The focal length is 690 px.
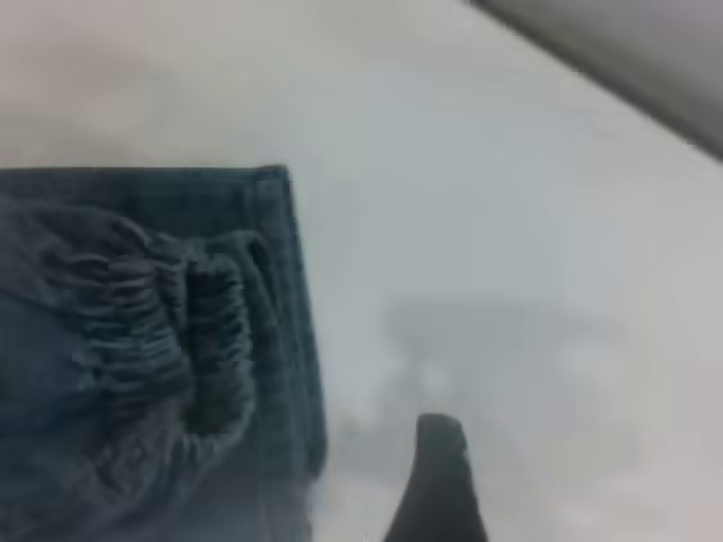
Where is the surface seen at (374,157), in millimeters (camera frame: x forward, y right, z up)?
(318, 9, 55)

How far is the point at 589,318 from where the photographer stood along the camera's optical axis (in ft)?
1.047

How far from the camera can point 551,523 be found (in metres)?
0.322

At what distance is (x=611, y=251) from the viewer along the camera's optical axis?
0.316m

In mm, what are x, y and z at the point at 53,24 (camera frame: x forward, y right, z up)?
(330, -143, 120)

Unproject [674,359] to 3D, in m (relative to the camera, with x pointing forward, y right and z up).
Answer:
(0.319, 0.147, -0.038)

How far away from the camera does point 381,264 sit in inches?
12.52

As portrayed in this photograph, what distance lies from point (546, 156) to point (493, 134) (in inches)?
1.02

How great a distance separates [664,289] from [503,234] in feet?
0.254

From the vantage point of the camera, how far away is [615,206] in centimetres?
31.4

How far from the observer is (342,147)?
312 mm

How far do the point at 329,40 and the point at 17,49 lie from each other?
0.491 ft

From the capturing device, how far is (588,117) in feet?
1.024

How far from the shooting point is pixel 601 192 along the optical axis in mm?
314

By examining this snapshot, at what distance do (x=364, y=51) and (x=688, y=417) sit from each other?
0.225 meters

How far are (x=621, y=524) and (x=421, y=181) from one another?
18.4cm

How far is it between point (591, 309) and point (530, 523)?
0.103m

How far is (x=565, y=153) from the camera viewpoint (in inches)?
12.36
